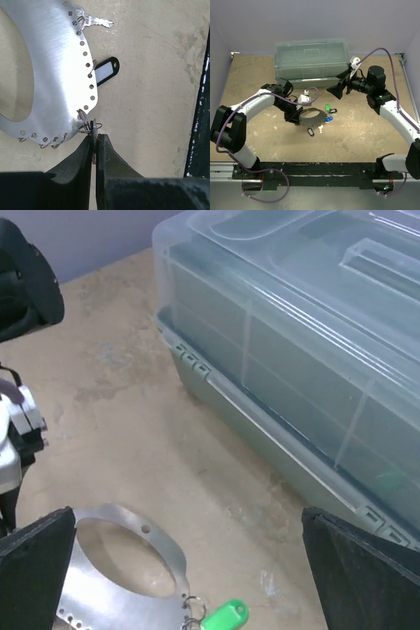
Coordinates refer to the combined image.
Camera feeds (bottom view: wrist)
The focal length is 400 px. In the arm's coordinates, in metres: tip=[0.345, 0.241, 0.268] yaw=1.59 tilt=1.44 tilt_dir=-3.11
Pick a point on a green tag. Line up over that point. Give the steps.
Green tag: at (223, 621)
Where the gripper would land: (217, 625)
Gap right in the image ≈ 0.005 m
Gap up in the image ≈ 0.004 m
Image right, in the arm's axes = (cos(yaw), sin(yaw)) = (cos(1.59), sin(1.59)) = (-0.019, 1.000)
Image up, in the arm's axes = (-sin(yaw), cos(yaw)) = (-1.000, -0.019)
Move = gap right × image right + gap up × image up = 0.005 × (-0.019, 1.000) + 0.004 × (-1.000, -0.019) = (-0.004, 0.005) m
Target = tip + move = (0.345, 0.241) + (-0.004, 0.005) = (0.341, 0.246) m
Length of the move = √((-0.004)² + 0.005²) = 0.006 m
Lined up before moving (within 0.02 m)? 0.006 < 0.02, so yes
